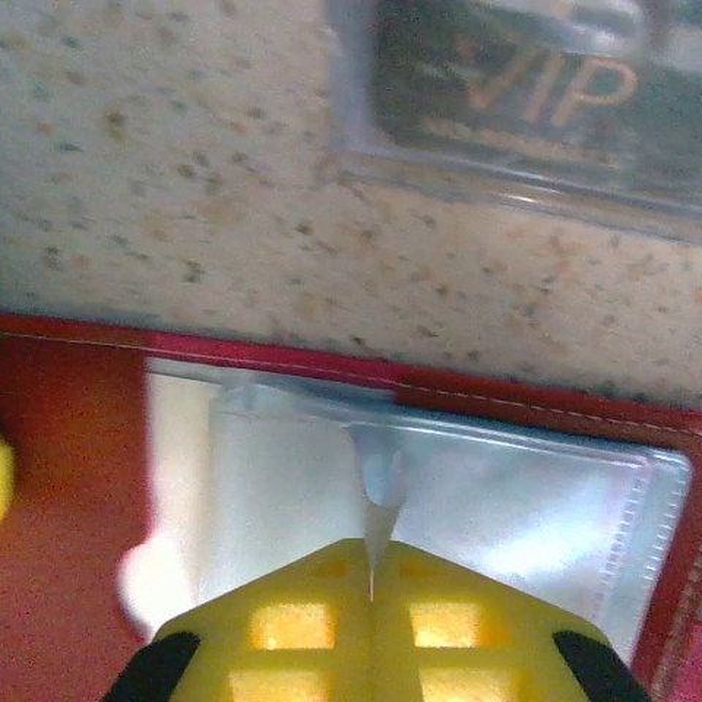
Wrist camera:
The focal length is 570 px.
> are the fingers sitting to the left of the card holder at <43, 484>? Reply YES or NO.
NO.
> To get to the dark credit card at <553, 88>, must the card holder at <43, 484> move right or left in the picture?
Right.
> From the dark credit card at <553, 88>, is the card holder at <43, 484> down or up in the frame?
Down.
